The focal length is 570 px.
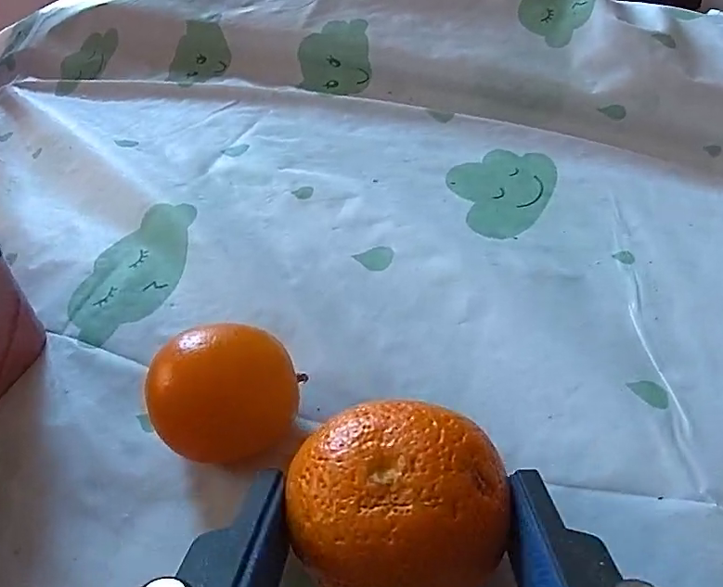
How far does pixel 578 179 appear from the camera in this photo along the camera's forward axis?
0.747 feet

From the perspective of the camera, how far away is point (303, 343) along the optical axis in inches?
6.66

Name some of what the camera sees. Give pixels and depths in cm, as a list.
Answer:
- rough orange (397,519): 9.2 cm
- smooth orange (223,391): 12.9 cm

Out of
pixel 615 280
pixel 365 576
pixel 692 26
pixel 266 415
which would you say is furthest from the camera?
pixel 692 26

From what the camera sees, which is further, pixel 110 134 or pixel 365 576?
pixel 110 134

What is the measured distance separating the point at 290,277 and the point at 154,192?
0.291 ft

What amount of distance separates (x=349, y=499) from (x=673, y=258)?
15.6 centimetres

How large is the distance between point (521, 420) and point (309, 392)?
5.8cm

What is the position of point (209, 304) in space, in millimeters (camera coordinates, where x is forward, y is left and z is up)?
(183, 50, -3)

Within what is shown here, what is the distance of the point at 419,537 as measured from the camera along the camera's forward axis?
9.1 cm

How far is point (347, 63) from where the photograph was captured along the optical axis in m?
0.29

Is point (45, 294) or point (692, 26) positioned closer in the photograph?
point (45, 294)

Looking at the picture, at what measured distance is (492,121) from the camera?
0.870 ft

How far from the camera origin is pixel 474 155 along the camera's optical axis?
0.796ft

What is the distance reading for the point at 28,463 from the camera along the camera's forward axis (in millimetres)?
142

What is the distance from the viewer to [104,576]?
0.12 m

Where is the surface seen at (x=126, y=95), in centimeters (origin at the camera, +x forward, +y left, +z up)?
(31.6, 14.5, 12.4)

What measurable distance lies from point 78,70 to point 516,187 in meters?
0.31
